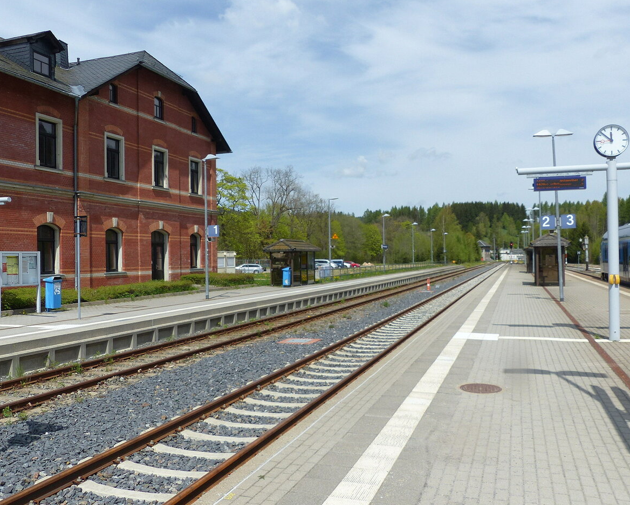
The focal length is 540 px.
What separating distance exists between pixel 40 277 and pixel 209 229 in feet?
27.8

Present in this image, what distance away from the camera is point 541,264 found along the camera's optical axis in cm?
3311

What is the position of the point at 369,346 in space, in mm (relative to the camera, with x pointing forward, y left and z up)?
(12385, -1240, -2161)

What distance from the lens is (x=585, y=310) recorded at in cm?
1884

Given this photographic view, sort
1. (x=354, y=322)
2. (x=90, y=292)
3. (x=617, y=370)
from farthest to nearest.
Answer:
(x=90, y=292) → (x=354, y=322) → (x=617, y=370)

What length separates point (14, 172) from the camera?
20.7 metres

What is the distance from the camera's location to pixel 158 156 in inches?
1159

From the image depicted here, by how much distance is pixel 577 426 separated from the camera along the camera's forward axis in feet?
20.1

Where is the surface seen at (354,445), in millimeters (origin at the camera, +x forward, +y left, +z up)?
(5614, -405, -2003)

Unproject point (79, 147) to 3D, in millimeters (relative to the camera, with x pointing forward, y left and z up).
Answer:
(23675, 10355, 4625)

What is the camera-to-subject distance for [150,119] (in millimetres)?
28406

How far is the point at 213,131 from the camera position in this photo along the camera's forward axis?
1328 inches

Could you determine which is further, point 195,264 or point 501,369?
point 195,264

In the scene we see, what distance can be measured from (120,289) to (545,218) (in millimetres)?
18956

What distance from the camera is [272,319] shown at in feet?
60.5

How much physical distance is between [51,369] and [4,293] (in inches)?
378

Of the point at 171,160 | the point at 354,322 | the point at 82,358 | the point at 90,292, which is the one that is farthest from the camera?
the point at 171,160

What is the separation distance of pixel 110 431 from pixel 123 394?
2.01m

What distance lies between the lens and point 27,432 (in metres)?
6.57

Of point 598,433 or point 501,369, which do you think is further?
point 501,369

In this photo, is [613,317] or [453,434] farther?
[613,317]

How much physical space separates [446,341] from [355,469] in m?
7.91

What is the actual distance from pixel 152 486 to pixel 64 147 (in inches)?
845
